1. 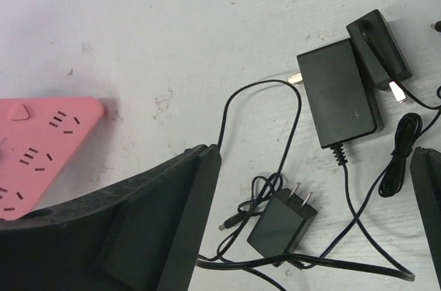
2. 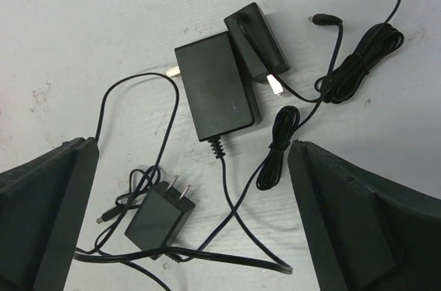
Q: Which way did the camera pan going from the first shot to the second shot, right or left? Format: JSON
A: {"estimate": "right"}
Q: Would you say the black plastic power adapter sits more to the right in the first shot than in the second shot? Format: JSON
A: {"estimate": "yes"}
